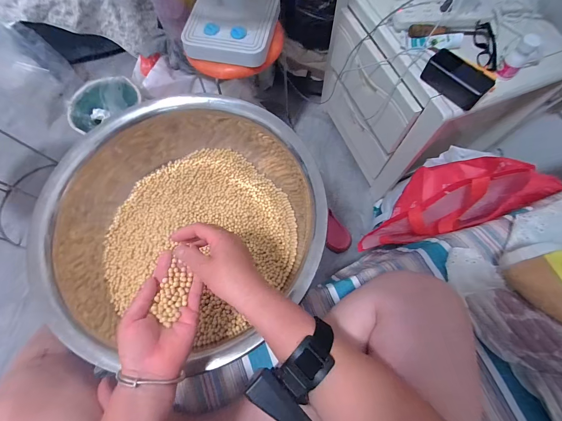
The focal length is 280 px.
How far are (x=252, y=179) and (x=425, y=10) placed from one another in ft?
2.013

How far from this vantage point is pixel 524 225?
46.5 centimetres

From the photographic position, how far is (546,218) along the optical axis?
0.460 meters

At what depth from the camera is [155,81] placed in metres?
1.040

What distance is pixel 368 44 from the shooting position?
0.741 metres

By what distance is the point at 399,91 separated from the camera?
2.236 feet

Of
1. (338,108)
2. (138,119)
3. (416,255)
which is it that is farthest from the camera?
(338,108)

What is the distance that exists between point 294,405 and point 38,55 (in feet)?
5.190

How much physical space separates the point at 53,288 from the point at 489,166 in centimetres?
91.9

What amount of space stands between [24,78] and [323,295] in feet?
4.872

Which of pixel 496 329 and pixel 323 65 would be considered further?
pixel 323 65

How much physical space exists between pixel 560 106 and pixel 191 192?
103.4 centimetres

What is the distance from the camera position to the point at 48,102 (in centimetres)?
121.2

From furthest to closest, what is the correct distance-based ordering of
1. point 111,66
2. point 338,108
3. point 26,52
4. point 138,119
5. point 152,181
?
point 111,66, point 26,52, point 338,108, point 152,181, point 138,119

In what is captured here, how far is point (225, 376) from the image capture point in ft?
1.348

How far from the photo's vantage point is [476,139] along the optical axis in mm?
989

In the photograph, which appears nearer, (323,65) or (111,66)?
(323,65)

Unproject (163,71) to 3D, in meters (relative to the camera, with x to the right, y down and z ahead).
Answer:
(-0.446, -0.527, 1.050)

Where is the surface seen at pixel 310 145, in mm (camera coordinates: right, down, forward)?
(124, -274, 1164)

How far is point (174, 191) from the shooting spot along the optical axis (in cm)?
57.1

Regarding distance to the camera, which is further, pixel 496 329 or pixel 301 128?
pixel 301 128

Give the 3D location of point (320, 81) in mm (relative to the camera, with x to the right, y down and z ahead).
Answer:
(166, -540, 1154)

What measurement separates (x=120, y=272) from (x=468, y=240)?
0.615 meters
